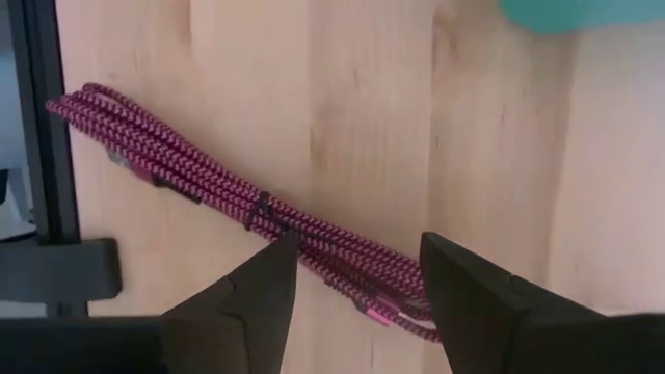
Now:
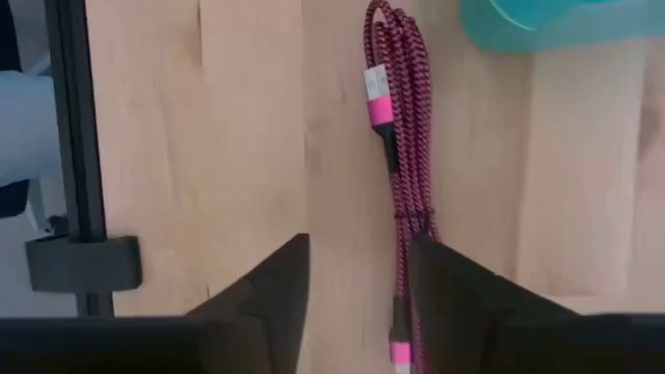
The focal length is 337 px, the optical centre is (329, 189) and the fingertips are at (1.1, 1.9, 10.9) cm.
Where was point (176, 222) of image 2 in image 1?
[159, 223]
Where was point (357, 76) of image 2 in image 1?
[371, 54]
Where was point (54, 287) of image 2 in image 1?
[21, 295]
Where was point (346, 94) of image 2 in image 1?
[359, 73]
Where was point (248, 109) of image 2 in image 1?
[245, 94]
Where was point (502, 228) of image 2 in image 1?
[533, 232]
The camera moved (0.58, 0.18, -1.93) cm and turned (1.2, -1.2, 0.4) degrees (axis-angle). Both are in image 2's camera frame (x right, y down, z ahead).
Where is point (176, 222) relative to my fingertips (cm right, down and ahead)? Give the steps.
Same point in image 1: (159, 223)
Lens distortion: small
Corrected for the turn = (159, 223) rotated by (-1.2, 1.2, -0.4) degrees = (168, 231)
Parallax in y = 231 - 222 = 9 px, too small to triangulate
Depth by eye ~ 16.6 cm
Right of the camera = (x - centre x) * depth / focal length = (176 - 329) * 16.6 / 337 = -7.5 cm
Down from the camera = (y - centre y) * depth / focal length = (222 - 189) * 16.6 / 337 = 1.6 cm
From the fingertips = (right, down, depth) - fingertips = (-7.5, 1.6, 16.6) - (1.1, 1.9, 10.9) = (-8.6, -0.3, 5.7) cm
Is that point where the fingertips would close? no
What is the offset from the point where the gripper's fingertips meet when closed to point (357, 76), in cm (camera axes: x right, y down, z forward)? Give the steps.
Same point in image 1: (371, 54)
Lens distortion: small
Corrected for the turn = (371, 54) rotated by (-1.2, 1.2, -0.4) degrees = (377, 61)
Parallax in x = 377 - 357 = 20 px
Pixels from centre = 377 - 329 = 48 px
Depth = (focal length * move right - pixels from centre * move ahead) / parallax = (337 * 0.58 - 48 * (-1.93)) / 20 = (195.46 - (-92.64)) / 20 = 288.1 / 20 = 14.4 cm
Right of the camera = (x - centre x) * depth / focal length = (357 - 329) * 14.4 / 337 = 1.2 cm
Down from the camera = (y - centre y) * depth / focal length = (76 - 189) * 14.4 / 337 = -4.8 cm
From the fingertips = (right, down, depth) - fingertips = (1.2, -4.8, 14.4) - (1.1, 1.9, 10.9) = (0.1, -6.7, 3.5) cm
Is that point where the fingertips would close? no
